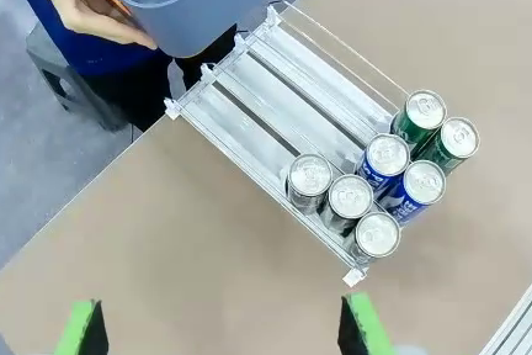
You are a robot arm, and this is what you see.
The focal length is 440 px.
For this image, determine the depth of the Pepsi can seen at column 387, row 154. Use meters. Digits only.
0.483
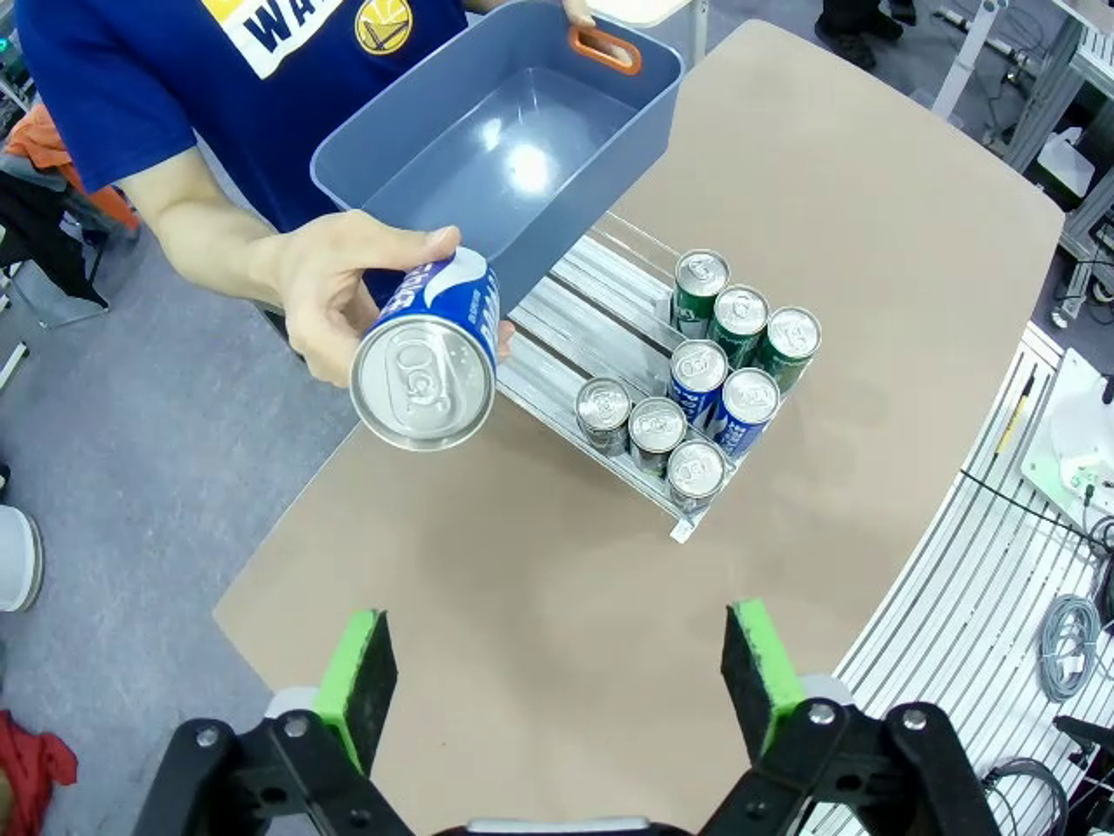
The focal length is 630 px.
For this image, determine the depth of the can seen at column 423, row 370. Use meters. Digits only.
0.213
